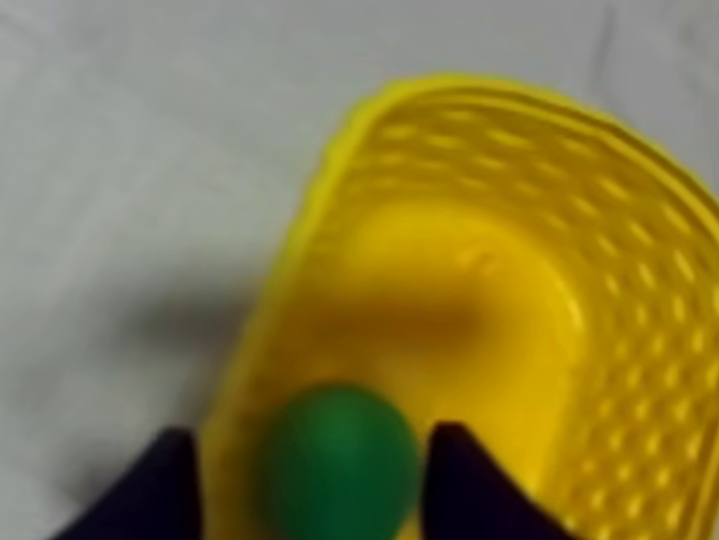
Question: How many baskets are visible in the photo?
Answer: One

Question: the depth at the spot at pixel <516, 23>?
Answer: About 37.9cm.

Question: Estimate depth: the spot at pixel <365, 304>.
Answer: The spot at pixel <365, 304> sits about 34.3cm away.

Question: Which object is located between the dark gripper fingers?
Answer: A rounded green object

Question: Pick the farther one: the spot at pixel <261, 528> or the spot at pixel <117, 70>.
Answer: Probably the spot at pixel <117, 70>.

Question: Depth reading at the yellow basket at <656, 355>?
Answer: About 32.0cm from the camera.

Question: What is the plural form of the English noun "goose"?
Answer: Geese

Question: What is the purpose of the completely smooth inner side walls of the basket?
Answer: The inner side walls of the basket are not smooth, as they bear a repeating textured pattern.

